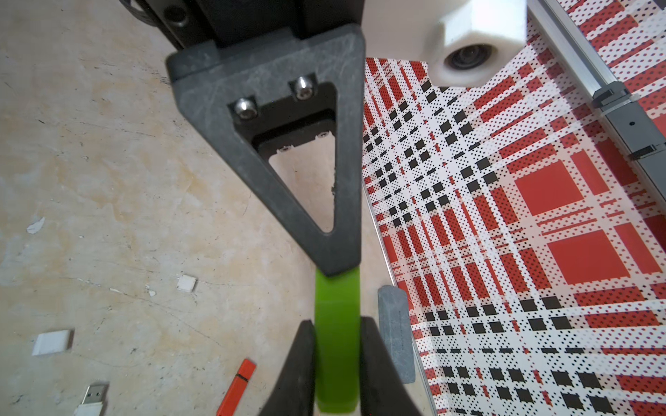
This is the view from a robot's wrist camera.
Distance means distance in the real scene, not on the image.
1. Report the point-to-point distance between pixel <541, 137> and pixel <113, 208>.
649 millimetres.
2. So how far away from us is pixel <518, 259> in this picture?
437 millimetres.
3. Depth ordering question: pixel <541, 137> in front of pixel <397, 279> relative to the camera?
Yes.
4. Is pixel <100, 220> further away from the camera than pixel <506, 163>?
No.
